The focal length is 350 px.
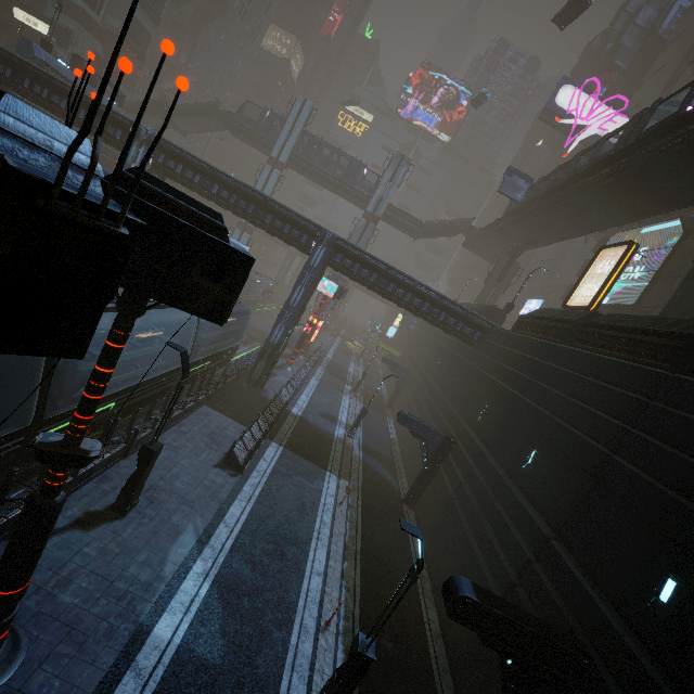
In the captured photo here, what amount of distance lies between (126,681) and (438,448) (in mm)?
15983

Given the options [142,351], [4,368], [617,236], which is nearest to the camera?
[4,368]

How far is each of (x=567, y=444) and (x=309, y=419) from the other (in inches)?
657

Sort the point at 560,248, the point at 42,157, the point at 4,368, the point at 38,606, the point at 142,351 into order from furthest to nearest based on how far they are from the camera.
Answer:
1. the point at 560,248
2. the point at 142,351
3. the point at 4,368
4. the point at 38,606
5. the point at 42,157

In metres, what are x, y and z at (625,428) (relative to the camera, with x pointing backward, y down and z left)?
(-10.31, 2.43, -8.27)

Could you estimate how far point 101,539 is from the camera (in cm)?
989

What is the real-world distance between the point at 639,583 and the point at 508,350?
1297 cm

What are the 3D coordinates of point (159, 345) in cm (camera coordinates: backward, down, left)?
(-1491, -7, 804)

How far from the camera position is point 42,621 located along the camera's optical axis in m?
7.64

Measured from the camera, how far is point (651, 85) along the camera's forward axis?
55.6 m

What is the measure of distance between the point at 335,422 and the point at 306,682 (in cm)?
1796

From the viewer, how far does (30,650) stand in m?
7.15

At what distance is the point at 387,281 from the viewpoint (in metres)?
23.9

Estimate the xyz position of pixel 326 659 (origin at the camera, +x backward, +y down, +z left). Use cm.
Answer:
(-1002, 903, 58)

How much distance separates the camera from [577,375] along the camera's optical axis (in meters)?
13.3

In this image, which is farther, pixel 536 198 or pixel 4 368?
pixel 536 198

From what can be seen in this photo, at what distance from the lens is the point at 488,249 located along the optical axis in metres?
47.9

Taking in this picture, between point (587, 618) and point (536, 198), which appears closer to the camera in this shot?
point (587, 618)

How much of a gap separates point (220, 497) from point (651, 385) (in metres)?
15.1

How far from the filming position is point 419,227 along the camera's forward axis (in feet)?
152

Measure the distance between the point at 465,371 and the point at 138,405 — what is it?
1947 centimetres

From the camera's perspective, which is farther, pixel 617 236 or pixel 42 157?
pixel 617 236

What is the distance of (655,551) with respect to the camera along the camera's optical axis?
8133 millimetres
